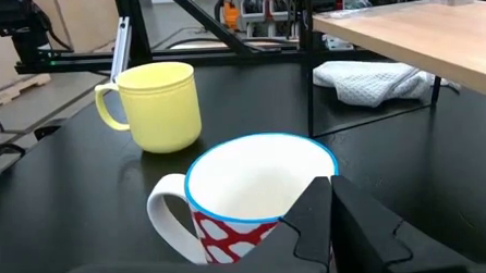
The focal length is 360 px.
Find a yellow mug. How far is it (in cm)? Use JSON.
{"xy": [155, 86], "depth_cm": 37.6}
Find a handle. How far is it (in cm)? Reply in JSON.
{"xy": [172, 231], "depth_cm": 23.5}
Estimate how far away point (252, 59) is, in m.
0.713
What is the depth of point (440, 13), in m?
0.352
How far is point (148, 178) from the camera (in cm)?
38.1
